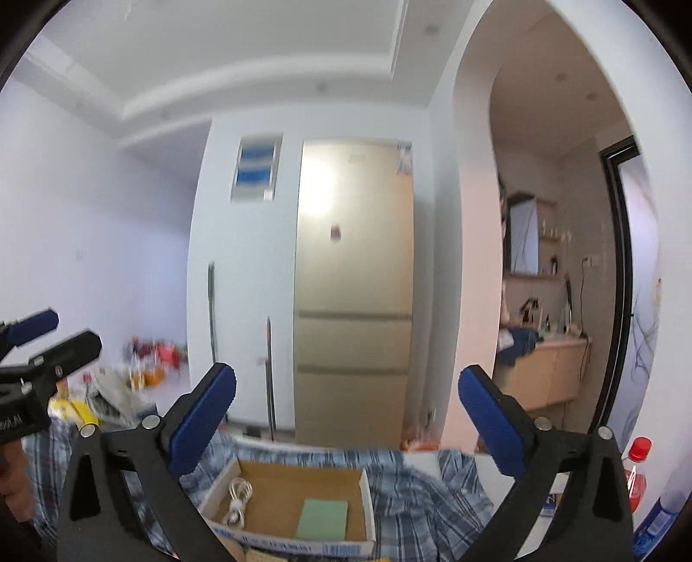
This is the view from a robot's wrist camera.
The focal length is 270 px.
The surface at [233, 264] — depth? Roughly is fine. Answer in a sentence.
The camera is 167 cm from the surface at [233, 264].
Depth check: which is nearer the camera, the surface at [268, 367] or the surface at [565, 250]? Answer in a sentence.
It looks like the surface at [268, 367] is nearer.
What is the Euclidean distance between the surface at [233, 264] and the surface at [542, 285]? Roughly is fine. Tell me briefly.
Estimated: 222 cm.
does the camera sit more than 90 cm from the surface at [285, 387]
Yes
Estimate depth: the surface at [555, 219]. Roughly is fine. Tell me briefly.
157 cm, roughly.
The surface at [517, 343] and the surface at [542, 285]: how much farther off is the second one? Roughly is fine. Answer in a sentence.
It's 42 cm deeper.
